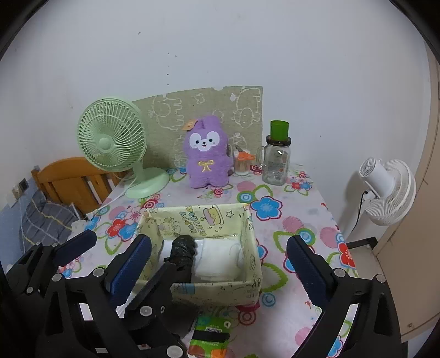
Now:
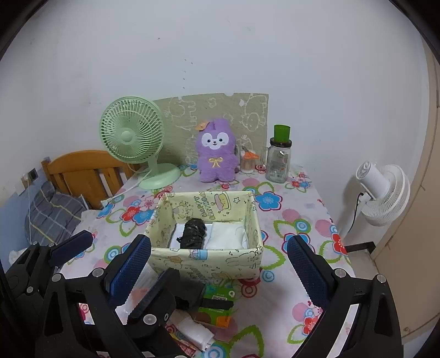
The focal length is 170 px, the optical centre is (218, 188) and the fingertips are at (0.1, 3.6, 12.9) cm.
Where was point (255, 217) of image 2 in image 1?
[251, 237]
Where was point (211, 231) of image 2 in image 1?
[202, 250]
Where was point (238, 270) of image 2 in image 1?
[233, 300]
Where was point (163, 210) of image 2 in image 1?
[146, 229]
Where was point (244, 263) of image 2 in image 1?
[240, 294]
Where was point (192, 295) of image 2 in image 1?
[182, 328]
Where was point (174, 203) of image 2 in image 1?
[158, 219]
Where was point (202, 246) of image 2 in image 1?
[192, 269]
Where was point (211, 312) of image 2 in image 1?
[205, 345]
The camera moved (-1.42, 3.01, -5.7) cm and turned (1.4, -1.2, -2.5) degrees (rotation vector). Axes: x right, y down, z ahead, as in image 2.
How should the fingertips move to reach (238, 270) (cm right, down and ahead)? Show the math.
Match in image 1: (233, 300)
Lens distortion: too large to triangulate
Estimated depth ≈ 25.8 cm
Right of the camera ≈ 3.3 cm
Down from the camera ≈ 13.7 cm
From the fingertips = (right, down, depth) - fingertips = (3.3, 13.7, 25.8) - (0.1, 3.6, 12.9) = (3.2, 10.1, 12.9) cm
Is that point where the fingertips would close? no
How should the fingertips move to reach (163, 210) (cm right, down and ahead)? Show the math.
Match in image 1: (146, 229)
Lens distortion: too large to triangulate
Estimated depth ≈ 34.4 cm
Right of the camera ≈ -11.7 cm
Down from the camera ≈ 4.7 cm
From the fingertips = (right, down, depth) - fingertips = (-11.7, 4.7, 34.4) - (0.1, 3.6, 12.9) = (-11.8, 1.1, 21.5) cm
Is that point where the fingertips would close? no
